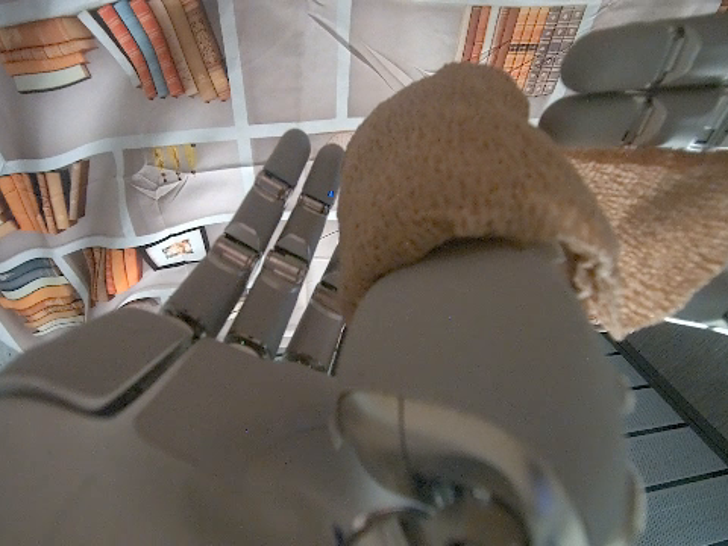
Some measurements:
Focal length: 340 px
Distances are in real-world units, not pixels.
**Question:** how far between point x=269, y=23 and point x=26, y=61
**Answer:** 29.9 cm

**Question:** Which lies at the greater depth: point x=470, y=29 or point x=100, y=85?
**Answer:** point x=470, y=29

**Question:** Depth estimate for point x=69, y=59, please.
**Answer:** 38.4 cm

